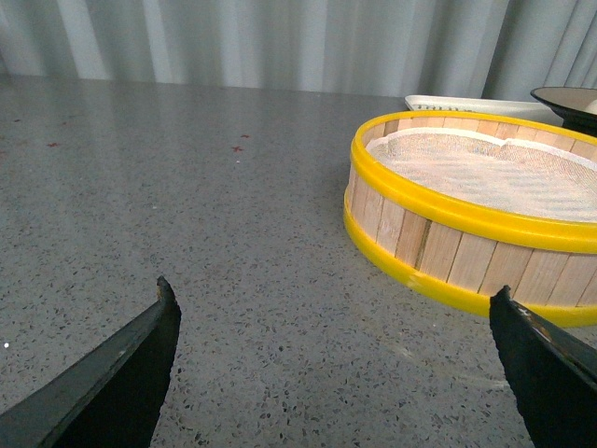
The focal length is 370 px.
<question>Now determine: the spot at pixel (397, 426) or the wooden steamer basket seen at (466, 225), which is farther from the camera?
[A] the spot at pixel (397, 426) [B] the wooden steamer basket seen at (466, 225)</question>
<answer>B</answer>
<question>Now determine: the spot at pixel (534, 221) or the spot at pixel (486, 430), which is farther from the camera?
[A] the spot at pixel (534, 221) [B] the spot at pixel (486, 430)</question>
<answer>A</answer>
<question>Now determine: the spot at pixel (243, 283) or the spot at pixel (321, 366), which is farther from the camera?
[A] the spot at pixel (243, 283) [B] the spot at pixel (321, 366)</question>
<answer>A</answer>
